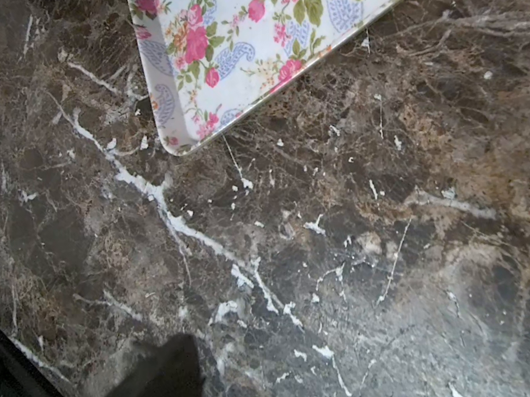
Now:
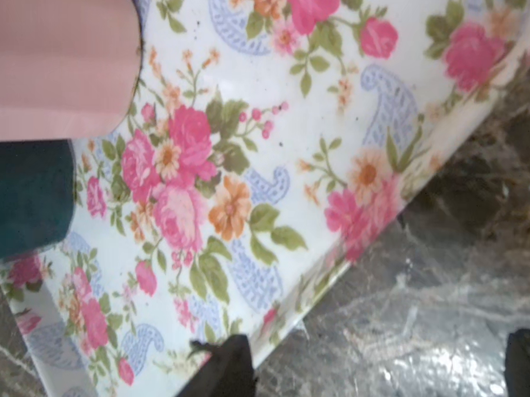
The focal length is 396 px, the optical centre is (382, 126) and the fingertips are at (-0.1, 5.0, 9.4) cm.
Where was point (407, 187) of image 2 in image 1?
out of view
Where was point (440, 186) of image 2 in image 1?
out of view
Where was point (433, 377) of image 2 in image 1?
[449, 71]
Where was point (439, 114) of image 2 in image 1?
out of view
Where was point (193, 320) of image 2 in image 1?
[286, 38]
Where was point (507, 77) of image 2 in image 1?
out of view
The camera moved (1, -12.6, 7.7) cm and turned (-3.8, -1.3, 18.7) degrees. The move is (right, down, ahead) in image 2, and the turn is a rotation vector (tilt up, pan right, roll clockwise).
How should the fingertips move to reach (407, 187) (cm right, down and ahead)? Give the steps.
Match in image 1: out of view, so can't triangulate
Depth ≈ 10.8 cm
Right of the camera = (x - centre x) * depth / focal length = (407 - 382) * 10.8 / 396 = 0.7 cm
Down from the camera = (y - centre y) * depth / focal length = (187 - 126) * 10.8 / 396 = 1.7 cm
From the fingertips = (right, down, depth) - fingertips = (0.7, 1.7, 10.8) - (-0.1, 5.0, 9.4) = (0.8, -3.3, 1.4) cm
Would closing now pinch that exact spot? no
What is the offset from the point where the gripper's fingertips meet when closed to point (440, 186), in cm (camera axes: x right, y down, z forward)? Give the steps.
Match in image 1: out of view, so can't triangulate
Depth ≈ 12.1 cm
Right of the camera = (x - centre x) * depth / focal length = (440 - 382) * 12.1 / 396 = 1.8 cm
Down from the camera = (y - centre y) * depth / focal length = (186 - 126) * 12.1 / 396 = 1.8 cm
From the fingertips = (right, down, depth) - fingertips = (1.8, 1.8, 12.1) - (-0.1, 5.0, 9.4) = (1.9, -3.2, 2.7) cm
Would closing now pinch that exact spot? no
